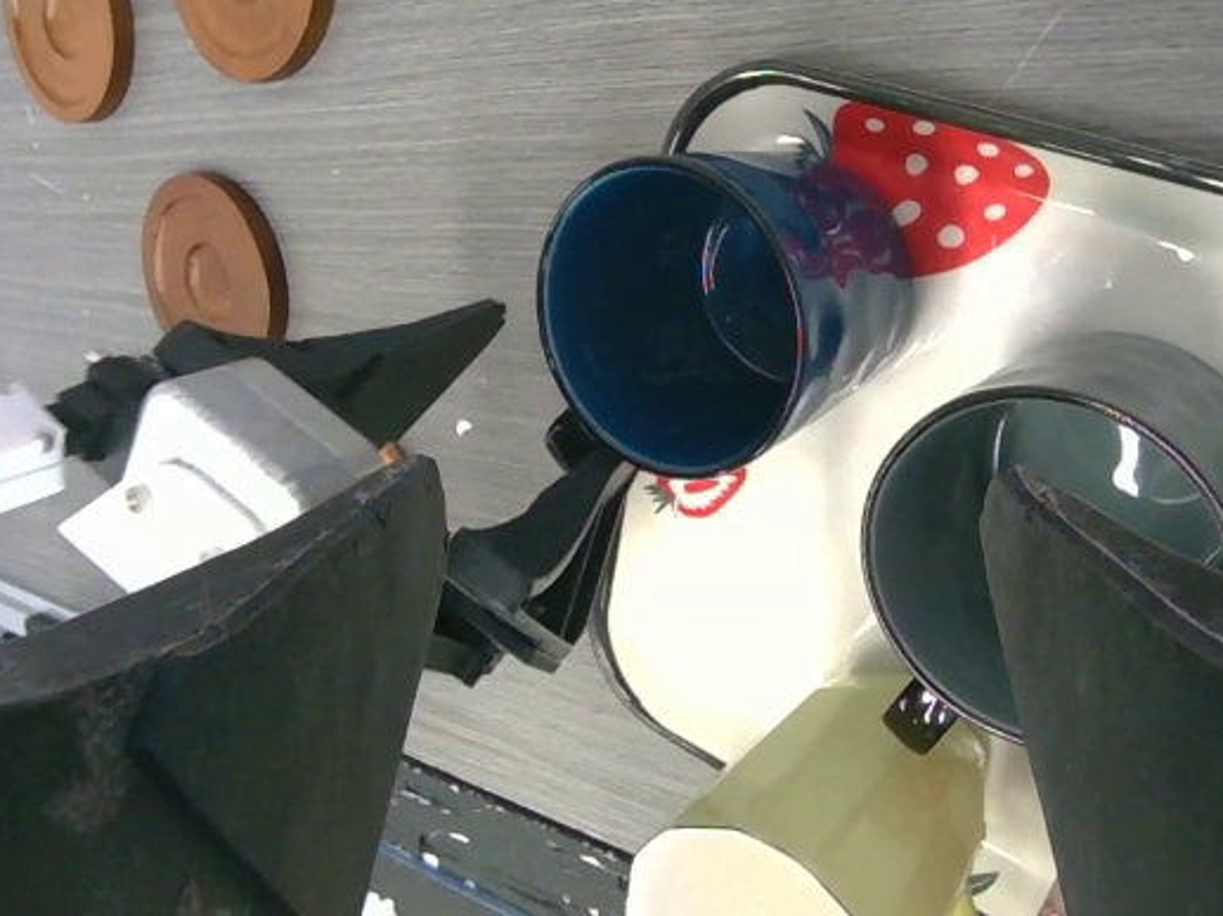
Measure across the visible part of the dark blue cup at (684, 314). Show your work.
Real size: about 11.4 cm
Edges: (538, 318), (911, 310)
Size in pixels = sqrt((911 - 538)^2 + (318 - 310)^2) = 373 px
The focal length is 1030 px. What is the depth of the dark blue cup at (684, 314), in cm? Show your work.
Depth = focal length * real size / size in pixels = 1030 * 11.4 / 373 = 31.5 cm
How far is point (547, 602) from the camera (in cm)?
30.7
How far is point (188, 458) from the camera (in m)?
0.187
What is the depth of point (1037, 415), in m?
0.297
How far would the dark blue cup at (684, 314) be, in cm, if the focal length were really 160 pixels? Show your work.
Depth = focal length * real size / size in pixels = 160 * 11.4 / 373 = 4.9 cm
